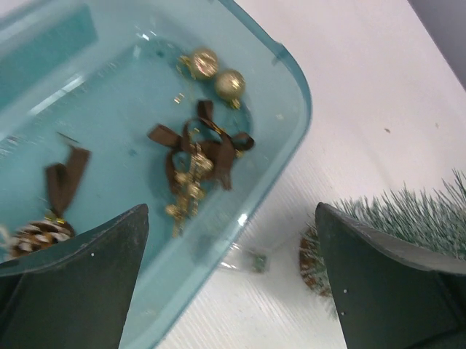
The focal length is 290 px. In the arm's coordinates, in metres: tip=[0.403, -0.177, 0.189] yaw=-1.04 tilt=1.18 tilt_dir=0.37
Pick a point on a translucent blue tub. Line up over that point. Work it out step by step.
Translucent blue tub: at (291, 80)
Where the gripper would land: (177, 234)
Gap right in the image ~ 0.110 m
Gap up in the image ~ 0.170 m
Image right, in the arm's axes = (cos(yaw), sin(yaw)) = (cos(-1.04), sin(-1.04)) = (0.506, -0.862)
Image up, in the arm's axes = (-sin(yaw), cos(yaw)) = (0.862, 0.506)
Move = gap right * image right + gap up * image up = 0.110 * (0.506, -0.862) + 0.170 * (0.862, 0.506) = (0.202, -0.009) m
Goal = tip + move = (0.403, -0.177) + (0.202, -0.009) = (0.605, -0.186) m
Length of the move = sqrt(0.202**2 + (-0.009)**2) = 0.202 m
Lined up already (within 0.02 m)? 0.202 >= 0.02, so no
